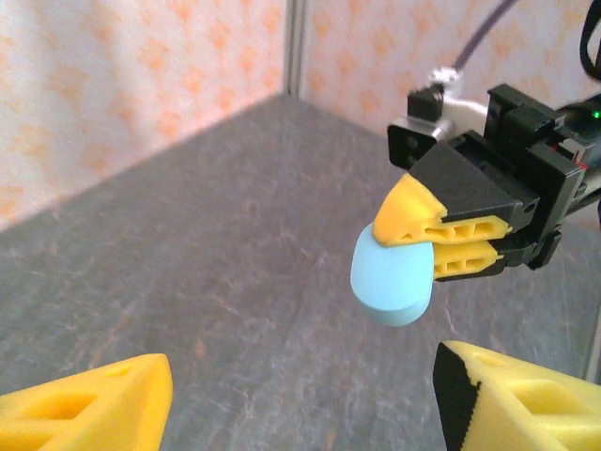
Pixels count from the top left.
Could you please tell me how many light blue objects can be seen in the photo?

There is one light blue object in the photo.

Which of the point at column 536, row 70 and the spot near column 392, row 280 is at the front, depth-wise?

the spot near column 392, row 280

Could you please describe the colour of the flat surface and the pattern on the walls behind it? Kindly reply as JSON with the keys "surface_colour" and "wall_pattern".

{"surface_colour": "grey", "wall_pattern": "orange floral-like shapes on a pale background"}

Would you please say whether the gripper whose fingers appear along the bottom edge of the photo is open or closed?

That gripper is open, with its fingers spread well apart.

